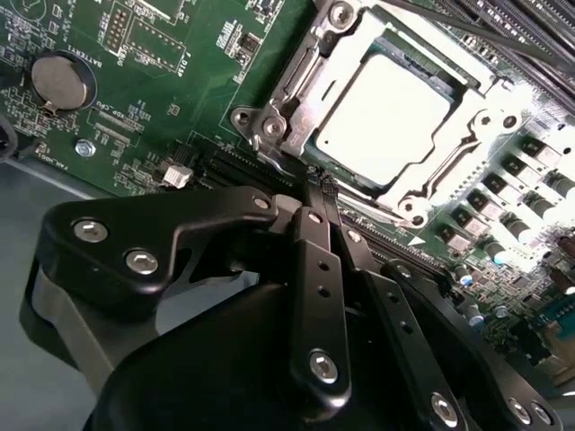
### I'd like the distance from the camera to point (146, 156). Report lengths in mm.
about 154 mm

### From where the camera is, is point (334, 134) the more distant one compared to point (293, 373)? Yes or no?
yes

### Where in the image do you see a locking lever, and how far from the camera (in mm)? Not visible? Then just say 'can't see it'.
(281, 165), 154 mm

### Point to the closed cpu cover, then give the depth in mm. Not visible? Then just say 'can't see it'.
(467, 148), 146 mm

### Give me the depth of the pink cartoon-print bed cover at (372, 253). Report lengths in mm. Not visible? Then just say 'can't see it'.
can't see it

